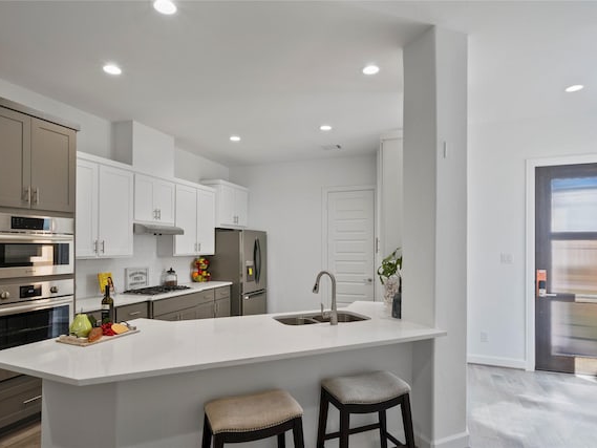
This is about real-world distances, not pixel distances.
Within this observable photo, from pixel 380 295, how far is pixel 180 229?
2617 mm

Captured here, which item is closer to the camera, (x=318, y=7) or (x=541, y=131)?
(x=318, y=7)

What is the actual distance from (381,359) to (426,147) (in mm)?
1372

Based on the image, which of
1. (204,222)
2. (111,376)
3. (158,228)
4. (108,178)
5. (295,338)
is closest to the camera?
(111,376)

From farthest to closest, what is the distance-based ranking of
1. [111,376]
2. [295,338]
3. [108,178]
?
[108,178]
[295,338]
[111,376]

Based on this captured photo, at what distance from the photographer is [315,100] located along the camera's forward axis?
3384 mm

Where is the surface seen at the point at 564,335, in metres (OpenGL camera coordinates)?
(2.77, -1.16, -3.82)

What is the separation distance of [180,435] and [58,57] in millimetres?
2585

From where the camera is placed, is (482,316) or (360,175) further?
(360,175)

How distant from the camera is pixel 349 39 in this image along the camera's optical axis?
2.37m

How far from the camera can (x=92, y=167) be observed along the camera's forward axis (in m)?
3.29

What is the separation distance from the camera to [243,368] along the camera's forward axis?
196 centimetres

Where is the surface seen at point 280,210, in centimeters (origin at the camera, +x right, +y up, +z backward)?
(-29, 22, -598)

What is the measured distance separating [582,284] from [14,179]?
512 cm

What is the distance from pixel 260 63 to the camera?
2.68 m

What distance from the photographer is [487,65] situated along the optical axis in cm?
274

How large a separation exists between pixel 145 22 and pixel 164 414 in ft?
7.16

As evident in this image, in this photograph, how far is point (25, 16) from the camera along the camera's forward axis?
2.08 meters

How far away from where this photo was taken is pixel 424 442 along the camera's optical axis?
2.30 m

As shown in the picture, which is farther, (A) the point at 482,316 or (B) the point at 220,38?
(A) the point at 482,316

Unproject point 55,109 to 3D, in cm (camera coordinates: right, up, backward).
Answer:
(-222, 104, -332)

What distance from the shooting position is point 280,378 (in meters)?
2.04

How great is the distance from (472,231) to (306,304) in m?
2.72
